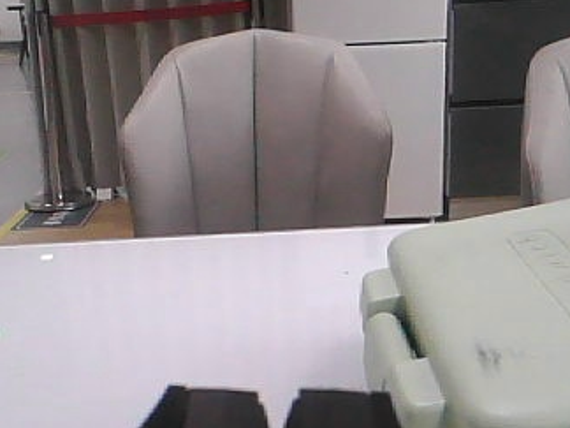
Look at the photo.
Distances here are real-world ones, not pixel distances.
Straight-line distance, point (x=196, y=370) to point (x=342, y=210): 39.1 inches.
Relative to the camera, point (x=539, y=189) sits at a depth of 51.1 inches.
Point (x=321, y=145) appears at a camera distance of 63.6 inches.
The camera sees point (x=196, y=370) at a depth of 24.5 inches.
Point (x=349, y=368) sits 24.1 inches from the camera.
Of point (x=489, y=242) and point (x=342, y=210), the more distant from the viewpoint is point (x=342, y=210).
